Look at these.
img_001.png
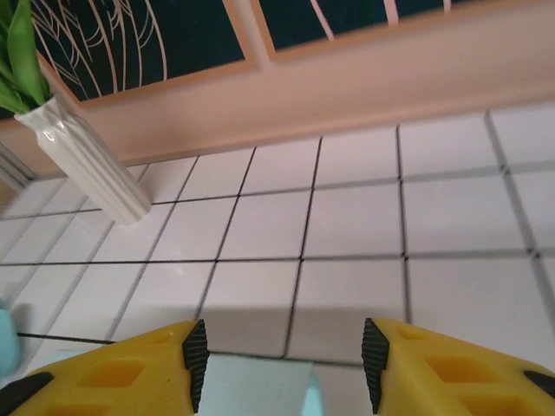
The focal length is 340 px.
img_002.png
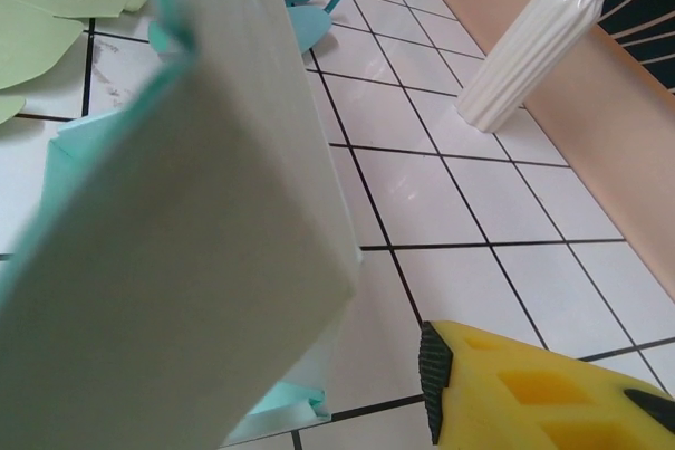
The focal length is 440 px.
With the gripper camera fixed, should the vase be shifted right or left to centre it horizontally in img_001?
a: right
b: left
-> a
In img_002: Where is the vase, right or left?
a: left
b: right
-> b
